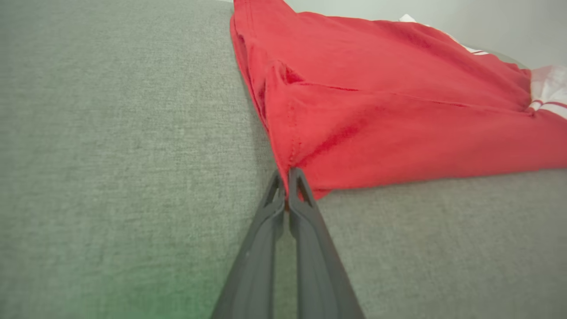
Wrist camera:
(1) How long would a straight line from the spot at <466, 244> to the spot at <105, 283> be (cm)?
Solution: 18.4cm
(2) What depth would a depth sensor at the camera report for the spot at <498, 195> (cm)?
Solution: 14.9cm
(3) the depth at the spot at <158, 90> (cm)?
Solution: 13.4cm
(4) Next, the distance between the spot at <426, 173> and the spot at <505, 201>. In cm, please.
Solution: 6.7cm
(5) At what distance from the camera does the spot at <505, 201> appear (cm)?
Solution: 14.7cm
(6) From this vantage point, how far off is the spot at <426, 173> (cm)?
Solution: 14.4cm
